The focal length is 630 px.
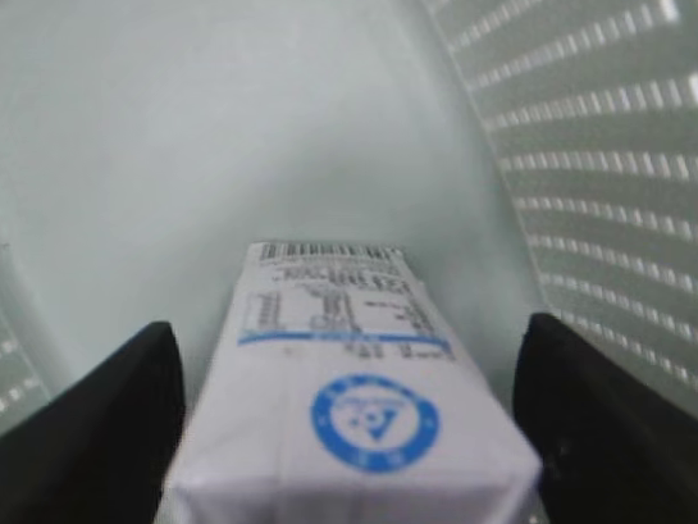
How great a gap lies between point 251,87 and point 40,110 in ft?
0.164

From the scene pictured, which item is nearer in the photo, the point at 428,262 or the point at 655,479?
the point at 655,479

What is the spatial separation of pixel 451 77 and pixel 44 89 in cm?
9.6

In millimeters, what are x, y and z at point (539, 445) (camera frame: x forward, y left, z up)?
(111, -33, -32)

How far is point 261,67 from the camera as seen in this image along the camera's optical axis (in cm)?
14.7

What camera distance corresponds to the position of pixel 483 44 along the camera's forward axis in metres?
0.139

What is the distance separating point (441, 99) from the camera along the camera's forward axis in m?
0.149

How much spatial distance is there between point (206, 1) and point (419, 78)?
0.052 metres

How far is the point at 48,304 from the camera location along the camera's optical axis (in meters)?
0.160

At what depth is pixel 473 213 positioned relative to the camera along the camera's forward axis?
156 mm

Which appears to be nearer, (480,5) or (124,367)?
(124,367)

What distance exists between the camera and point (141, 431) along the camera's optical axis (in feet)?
0.334

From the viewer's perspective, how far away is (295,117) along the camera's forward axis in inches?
5.90

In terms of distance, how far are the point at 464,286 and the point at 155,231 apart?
0.079 meters

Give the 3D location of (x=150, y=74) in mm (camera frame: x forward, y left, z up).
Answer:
(148, 47, 44)

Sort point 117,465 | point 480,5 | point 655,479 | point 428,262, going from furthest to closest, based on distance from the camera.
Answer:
1. point 428,262
2. point 480,5
3. point 117,465
4. point 655,479

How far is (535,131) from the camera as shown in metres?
0.140

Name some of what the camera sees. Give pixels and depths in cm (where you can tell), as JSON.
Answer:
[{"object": "basket floor", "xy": [202, 121], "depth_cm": 15.0}, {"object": "carton", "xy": [356, 390]}]
